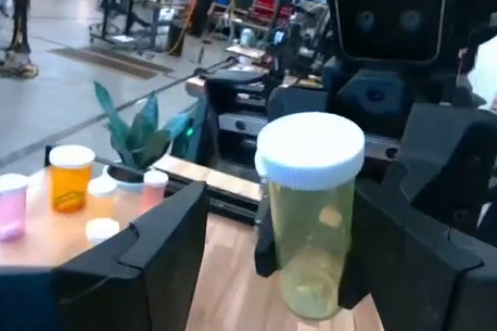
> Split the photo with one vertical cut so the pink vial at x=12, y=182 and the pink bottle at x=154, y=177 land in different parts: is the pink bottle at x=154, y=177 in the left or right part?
right
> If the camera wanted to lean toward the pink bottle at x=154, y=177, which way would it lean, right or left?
left
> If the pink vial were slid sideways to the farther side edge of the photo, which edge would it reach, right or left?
right
